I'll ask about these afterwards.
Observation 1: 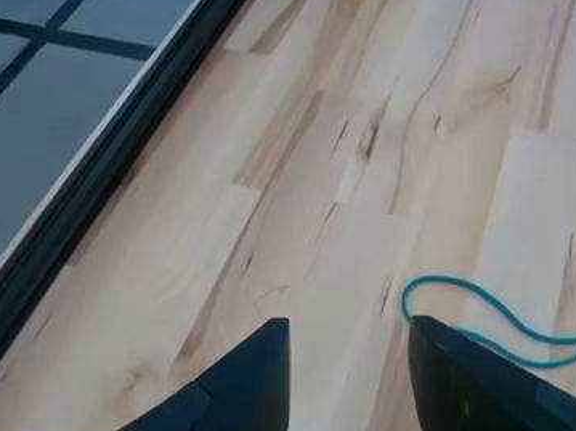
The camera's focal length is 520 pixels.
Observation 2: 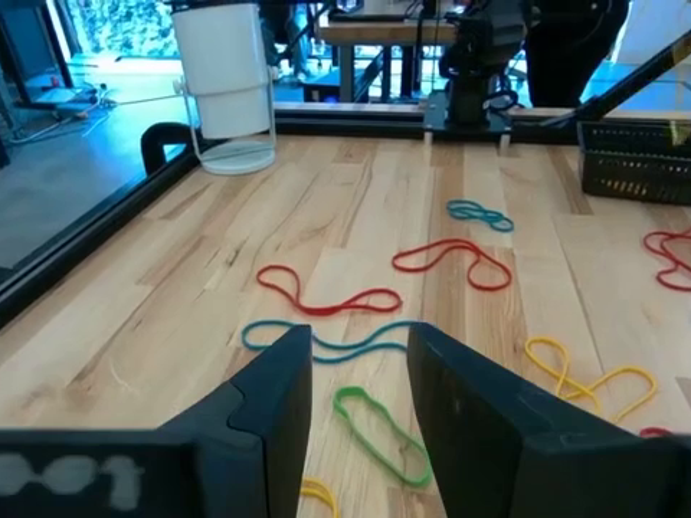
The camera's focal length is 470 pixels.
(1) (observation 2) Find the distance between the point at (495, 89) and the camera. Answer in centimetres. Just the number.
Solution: 67.9
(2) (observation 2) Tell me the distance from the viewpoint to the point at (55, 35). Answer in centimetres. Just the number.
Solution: 404.2
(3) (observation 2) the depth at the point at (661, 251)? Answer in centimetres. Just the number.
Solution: 43.8
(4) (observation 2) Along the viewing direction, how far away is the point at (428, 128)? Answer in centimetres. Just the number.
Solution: 68.8
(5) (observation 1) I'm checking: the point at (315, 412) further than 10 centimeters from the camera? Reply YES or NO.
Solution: YES.
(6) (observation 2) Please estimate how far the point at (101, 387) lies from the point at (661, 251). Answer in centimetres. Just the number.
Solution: 48.2
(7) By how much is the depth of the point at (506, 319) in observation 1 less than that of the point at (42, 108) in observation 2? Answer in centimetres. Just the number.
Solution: 346.5
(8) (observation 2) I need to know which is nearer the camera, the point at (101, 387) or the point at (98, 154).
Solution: point at (101, 387)
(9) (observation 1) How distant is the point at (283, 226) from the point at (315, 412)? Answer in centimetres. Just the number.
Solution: 11.0
